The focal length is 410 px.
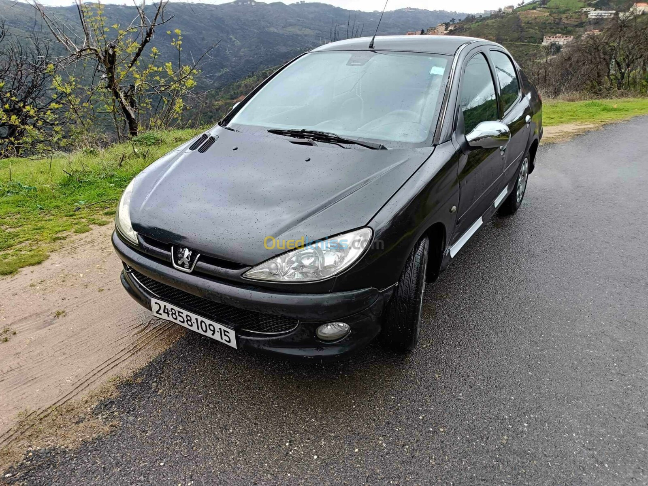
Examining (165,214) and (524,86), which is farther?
(524,86)

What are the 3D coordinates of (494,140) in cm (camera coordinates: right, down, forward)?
(115, -69, 279)

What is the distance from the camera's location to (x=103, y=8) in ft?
29.8

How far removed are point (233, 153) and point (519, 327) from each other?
2189 millimetres

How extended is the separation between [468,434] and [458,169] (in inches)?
59.0

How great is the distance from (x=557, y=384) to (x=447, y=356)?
1.95 ft

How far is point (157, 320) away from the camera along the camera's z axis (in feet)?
9.15

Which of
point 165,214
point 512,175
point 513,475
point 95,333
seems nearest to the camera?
point 513,475

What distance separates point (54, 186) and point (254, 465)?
5.00m

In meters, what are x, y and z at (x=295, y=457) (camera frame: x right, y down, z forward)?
(-0.13, 0.97, 1.88)

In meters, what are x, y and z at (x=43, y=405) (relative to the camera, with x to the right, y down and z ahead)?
(-1.43, 0.83, 2.12)

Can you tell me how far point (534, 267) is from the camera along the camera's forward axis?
3561 millimetres

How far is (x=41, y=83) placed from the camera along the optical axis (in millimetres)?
16609

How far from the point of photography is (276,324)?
1970mm

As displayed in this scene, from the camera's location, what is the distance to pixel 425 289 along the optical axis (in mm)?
3203

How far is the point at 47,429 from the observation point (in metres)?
1.99

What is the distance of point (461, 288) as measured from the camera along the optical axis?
10.6 feet

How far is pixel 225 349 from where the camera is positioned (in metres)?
2.53

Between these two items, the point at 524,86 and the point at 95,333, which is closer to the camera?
the point at 95,333

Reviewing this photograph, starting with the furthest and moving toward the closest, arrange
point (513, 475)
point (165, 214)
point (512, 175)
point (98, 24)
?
1. point (98, 24)
2. point (512, 175)
3. point (165, 214)
4. point (513, 475)

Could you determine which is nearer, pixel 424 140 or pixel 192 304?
pixel 192 304

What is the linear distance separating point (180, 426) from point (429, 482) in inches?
46.5

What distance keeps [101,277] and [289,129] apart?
195cm
